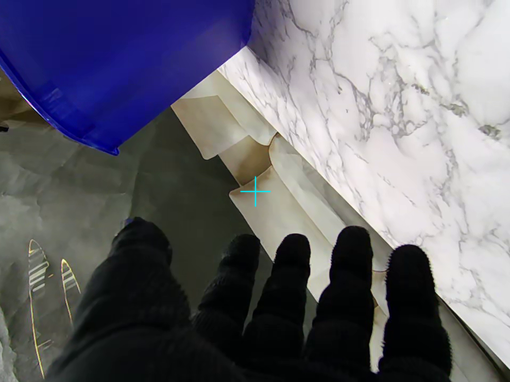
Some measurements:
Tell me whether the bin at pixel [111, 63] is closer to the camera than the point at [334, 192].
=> Yes.
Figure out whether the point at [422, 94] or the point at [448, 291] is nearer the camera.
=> The point at [422, 94].
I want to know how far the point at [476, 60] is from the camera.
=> 0.165 m.
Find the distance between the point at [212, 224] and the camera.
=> 0.749 m.
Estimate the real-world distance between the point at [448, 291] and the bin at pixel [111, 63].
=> 0.464 m.
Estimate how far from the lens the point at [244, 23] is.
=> 0.360 m.
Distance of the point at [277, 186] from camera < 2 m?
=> Yes.
